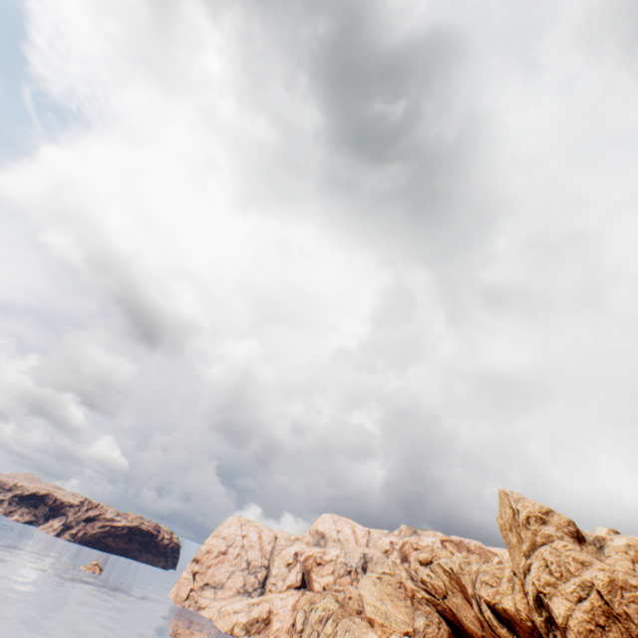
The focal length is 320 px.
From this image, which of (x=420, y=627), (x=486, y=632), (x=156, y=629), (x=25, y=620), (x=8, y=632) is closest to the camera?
(x=8, y=632)

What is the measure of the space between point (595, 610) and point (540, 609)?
27.0 ft

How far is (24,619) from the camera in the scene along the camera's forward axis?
56.3m

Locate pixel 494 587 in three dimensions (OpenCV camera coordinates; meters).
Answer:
(35.82, 54.69, 64.94)

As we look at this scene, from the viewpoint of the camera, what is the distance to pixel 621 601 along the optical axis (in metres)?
42.0

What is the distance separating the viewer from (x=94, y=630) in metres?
61.7

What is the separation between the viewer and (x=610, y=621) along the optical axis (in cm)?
4172

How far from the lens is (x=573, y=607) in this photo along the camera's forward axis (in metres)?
44.3

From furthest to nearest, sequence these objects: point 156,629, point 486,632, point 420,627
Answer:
point 420,627, point 156,629, point 486,632

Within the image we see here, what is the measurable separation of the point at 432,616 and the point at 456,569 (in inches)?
581

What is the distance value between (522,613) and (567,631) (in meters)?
20.7

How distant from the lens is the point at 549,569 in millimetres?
48906

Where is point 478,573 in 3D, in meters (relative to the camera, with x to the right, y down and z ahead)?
(35.92, 57.19, 71.62)

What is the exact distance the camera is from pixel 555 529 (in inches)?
2194

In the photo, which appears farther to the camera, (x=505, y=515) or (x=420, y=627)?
(x=420, y=627)

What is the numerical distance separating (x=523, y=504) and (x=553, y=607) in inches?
694

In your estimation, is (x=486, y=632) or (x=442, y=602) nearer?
(x=486, y=632)

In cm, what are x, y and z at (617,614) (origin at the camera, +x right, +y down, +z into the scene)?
(3890, 3851, 4156)

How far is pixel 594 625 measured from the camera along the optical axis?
138 ft

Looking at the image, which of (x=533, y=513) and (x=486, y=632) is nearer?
(x=533, y=513)

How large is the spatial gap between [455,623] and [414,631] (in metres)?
10.3

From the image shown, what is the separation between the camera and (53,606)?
65625mm

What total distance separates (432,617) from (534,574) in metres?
43.8
